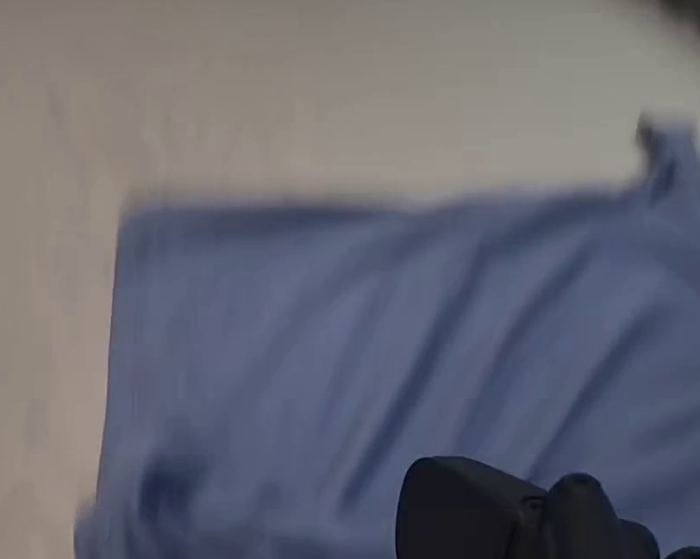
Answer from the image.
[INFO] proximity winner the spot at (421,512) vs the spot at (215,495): the spot at (421,512)
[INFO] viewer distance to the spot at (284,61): 0.559 m
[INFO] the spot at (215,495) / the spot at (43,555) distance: 0.096 m
